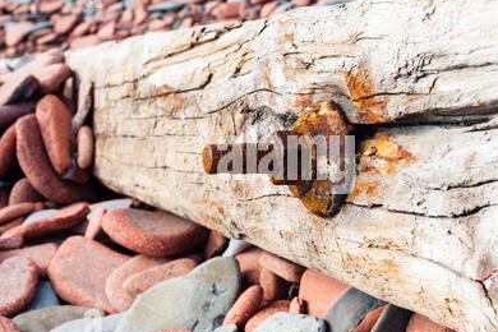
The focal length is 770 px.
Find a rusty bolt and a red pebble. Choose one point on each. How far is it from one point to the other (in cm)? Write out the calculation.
Rusty bolt: pixel (258, 156), depth ≈ 51.3 cm
Red pebble: pixel (152, 231), depth ≈ 72.5 cm
Difference across the image ≈ 12.6 cm
Depth difference = 72.5 − 51.3 = 21.2 cm
Straight-line distance = √(difference across the image² + depth difference²) = √(12.6² + 21.2²) = 24.7 cm
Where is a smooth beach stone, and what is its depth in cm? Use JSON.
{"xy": [183, 303], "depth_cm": 62.8}
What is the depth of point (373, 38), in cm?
48.6
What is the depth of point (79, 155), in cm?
86.6
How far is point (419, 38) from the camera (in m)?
0.46
